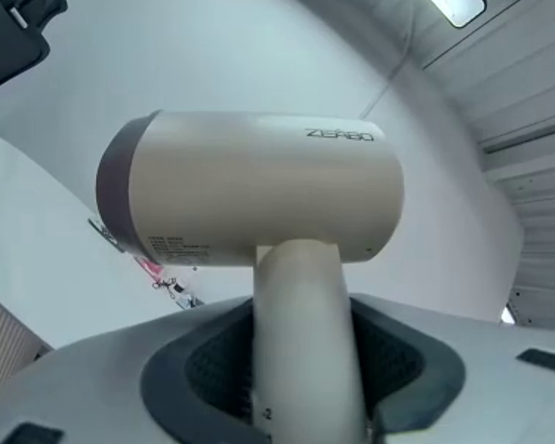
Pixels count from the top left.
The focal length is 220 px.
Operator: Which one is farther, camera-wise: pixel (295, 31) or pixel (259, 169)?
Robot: pixel (295, 31)
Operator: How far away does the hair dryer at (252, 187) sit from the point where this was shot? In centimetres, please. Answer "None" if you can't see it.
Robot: 9.1
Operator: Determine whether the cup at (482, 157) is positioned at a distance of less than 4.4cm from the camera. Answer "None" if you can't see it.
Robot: None
